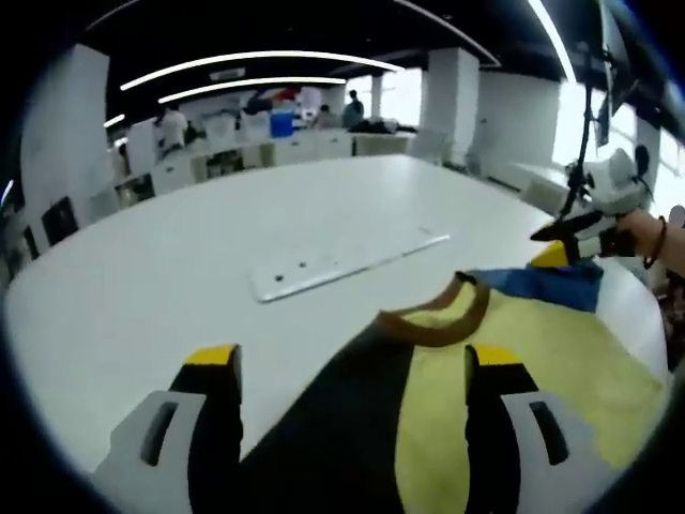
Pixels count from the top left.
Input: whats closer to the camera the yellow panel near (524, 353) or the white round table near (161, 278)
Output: The yellow panel
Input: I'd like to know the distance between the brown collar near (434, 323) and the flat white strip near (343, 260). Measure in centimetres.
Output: 13.7 centimeters
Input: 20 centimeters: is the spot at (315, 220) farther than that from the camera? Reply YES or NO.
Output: YES
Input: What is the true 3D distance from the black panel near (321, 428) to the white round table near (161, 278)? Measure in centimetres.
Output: 27.5 centimeters
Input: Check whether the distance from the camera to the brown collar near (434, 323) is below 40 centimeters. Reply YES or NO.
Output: YES
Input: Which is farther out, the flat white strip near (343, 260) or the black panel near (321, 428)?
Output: The flat white strip
